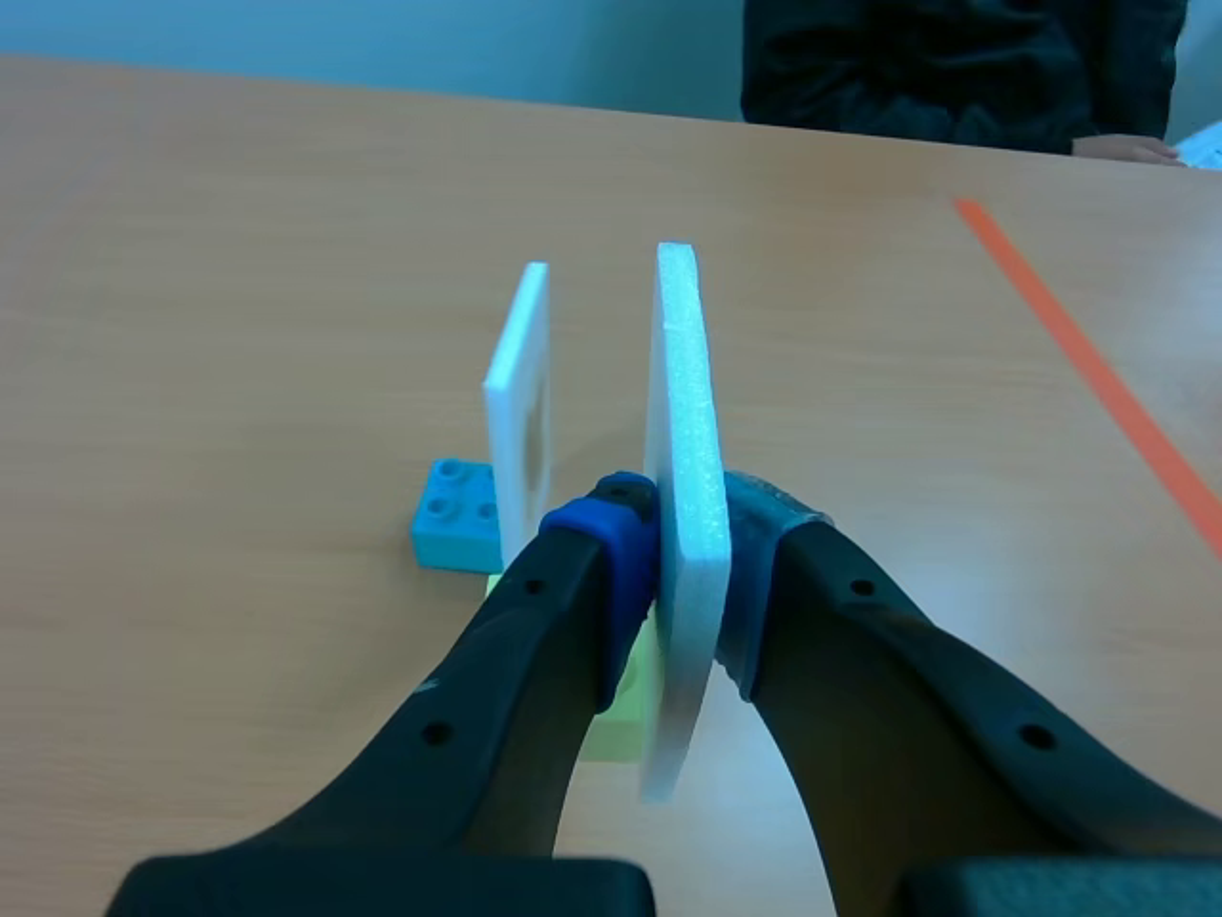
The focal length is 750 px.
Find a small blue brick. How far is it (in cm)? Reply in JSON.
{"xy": [455, 535], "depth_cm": 23.9}
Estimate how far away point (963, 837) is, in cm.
6.6
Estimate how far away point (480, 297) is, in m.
0.350
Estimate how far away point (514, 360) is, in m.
0.185
